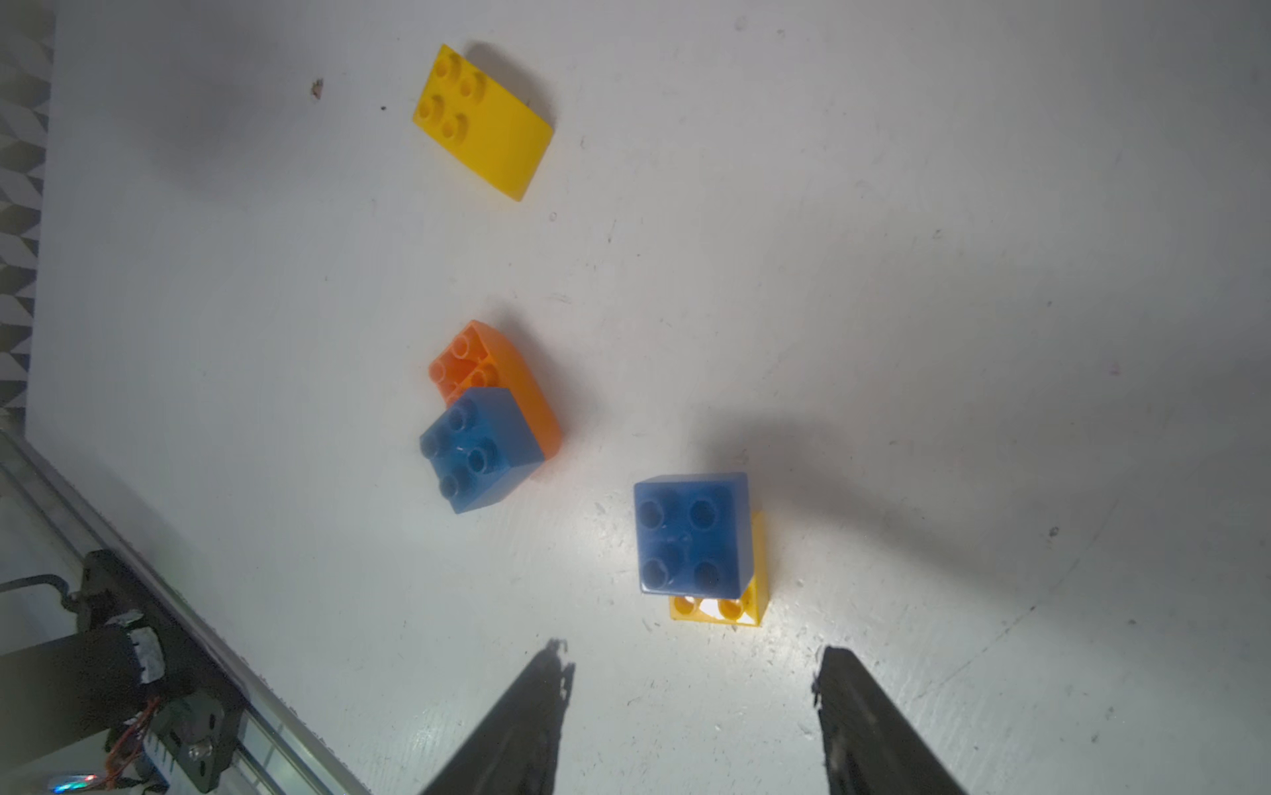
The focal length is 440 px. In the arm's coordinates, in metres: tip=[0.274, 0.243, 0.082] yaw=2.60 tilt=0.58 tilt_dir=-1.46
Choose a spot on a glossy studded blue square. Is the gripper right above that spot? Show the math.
Glossy studded blue square: at (690, 534)
Going straight down, the gripper lands at: (705, 615)
Offset right in the picture ≈ -0.005 m
Offset up in the picture ≈ 0.019 m
Picture right, in the arm's axes = (cos(yaw), sin(yaw)) = (cos(2.60), sin(2.60)) = (-0.857, 0.516)
Picture up, in the arm's axes = (-sin(yaw), cos(yaw)) = (-0.516, -0.857)
Move = offset right * picture right + offset up * picture up = -0.005 * (-0.857, 0.516) + 0.019 * (-0.516, -0.857) = (-0.006, -0.019) m
New position = tip + move = (0.274, 0.243) + (-0.006, -0.019) = (0.268, 0.224) m
Length of the move = sqrt((-0.006)^2 + (-0.019)^2) = 0.01992 m
Lined up (within 0.02 m)? 0.01992 < 0.02, so yes
